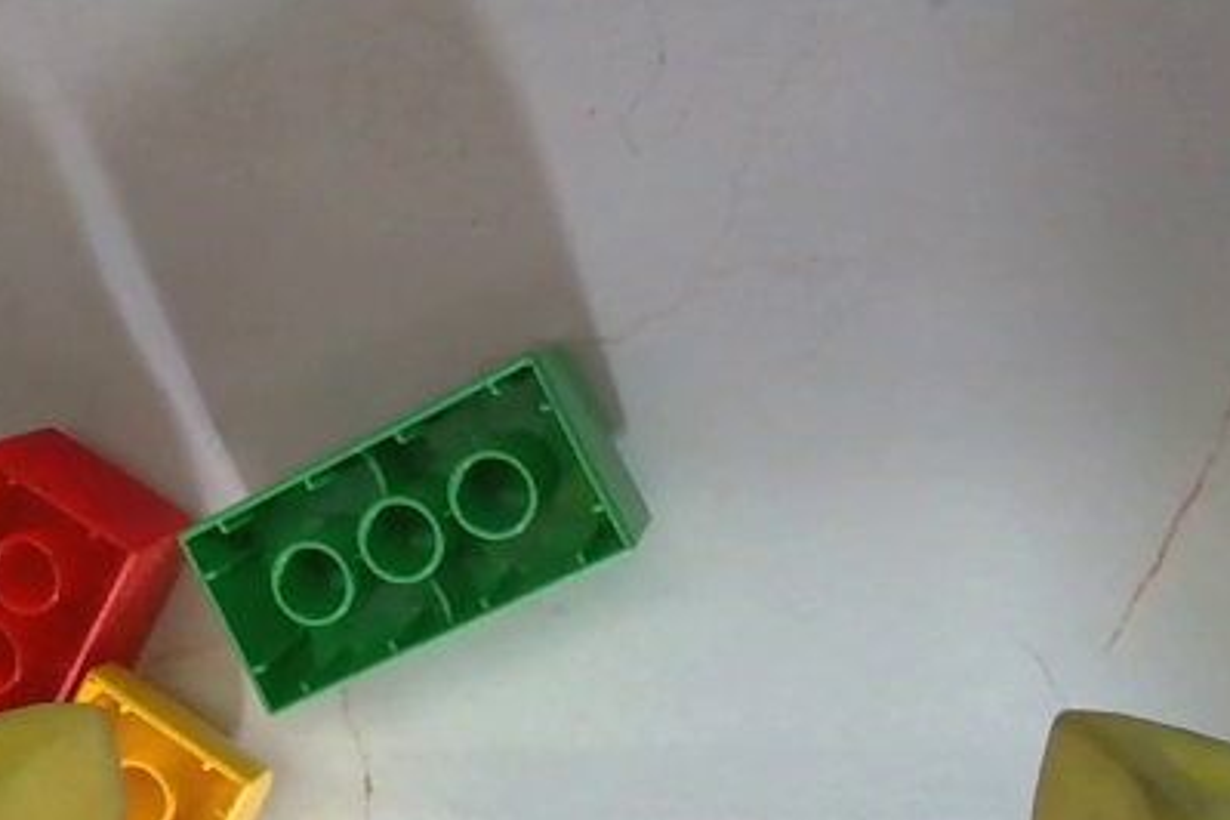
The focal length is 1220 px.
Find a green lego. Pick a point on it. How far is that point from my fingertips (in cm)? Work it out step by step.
Where the fingertips would meet: pixel (581, 769), depth ≈ 9.4 cm
Green lego: pixel (497, 491), depth ≈ 18.1 cm
Forward = object depth - fingertip depth = 18.1 - 9.4 = 8.7 cm
Right of the fingertips ≈ -1.1 cm
Down from the fingertips ≈ -1.0 cm
Distance = √(forward² + right² + down²) = √(8.7² + (-1.1)² + (-1.0)²) = 8.8 cm
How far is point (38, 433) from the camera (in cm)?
20.3
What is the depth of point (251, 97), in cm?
20.0
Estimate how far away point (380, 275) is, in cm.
19.8
